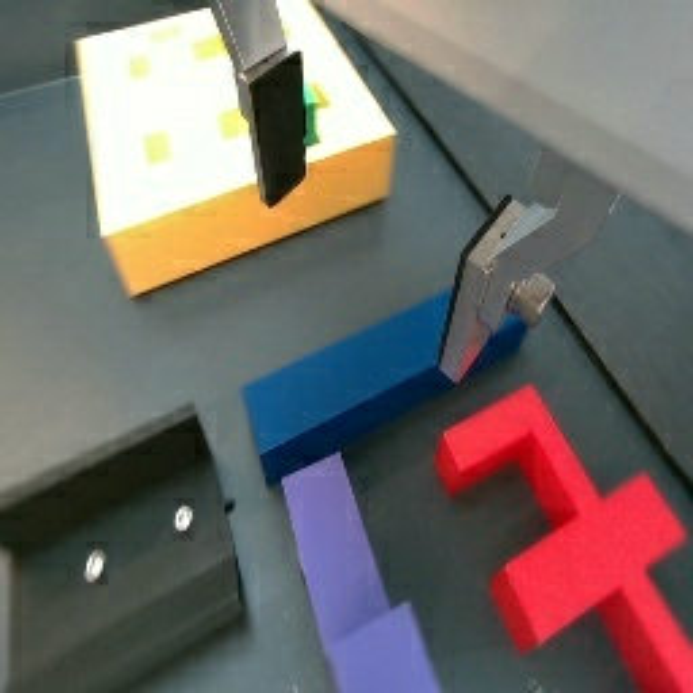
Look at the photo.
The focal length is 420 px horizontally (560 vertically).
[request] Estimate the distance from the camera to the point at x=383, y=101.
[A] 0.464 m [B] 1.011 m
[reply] A
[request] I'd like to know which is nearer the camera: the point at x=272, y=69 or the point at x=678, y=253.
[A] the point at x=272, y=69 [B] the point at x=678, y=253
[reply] A
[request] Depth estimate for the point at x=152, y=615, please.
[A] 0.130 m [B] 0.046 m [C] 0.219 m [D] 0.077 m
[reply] C
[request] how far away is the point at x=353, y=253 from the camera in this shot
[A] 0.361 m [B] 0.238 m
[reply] A
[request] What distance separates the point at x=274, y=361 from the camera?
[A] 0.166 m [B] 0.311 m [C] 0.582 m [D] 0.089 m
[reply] B
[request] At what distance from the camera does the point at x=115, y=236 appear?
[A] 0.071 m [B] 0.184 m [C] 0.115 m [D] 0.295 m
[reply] D
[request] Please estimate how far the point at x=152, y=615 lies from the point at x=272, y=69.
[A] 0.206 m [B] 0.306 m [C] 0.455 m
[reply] A
